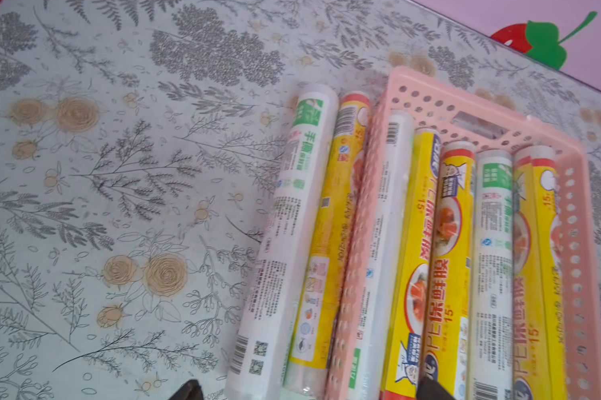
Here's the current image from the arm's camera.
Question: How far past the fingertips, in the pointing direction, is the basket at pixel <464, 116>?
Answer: 27.7 cm

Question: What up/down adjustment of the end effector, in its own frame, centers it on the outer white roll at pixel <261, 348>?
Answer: Down 8.9 cm

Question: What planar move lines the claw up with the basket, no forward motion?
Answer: Right 17.5 cm; up 6.2 cm

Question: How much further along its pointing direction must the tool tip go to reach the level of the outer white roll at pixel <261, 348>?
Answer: 9.4 cm

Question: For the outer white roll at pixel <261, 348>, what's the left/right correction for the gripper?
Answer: Left 4.4 cm

